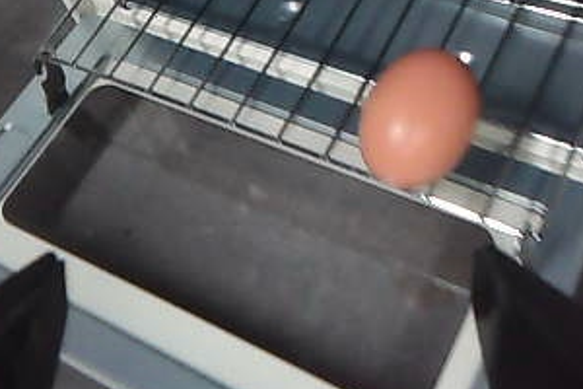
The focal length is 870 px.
Is the gripper opening of 30 mm wide enough to fit around the reddish-brown egg?
no
Assuming the camera doesn't move, which way should the reddish-brown egg be pushed sideways so it sits in the horizontal centre of the image?
left
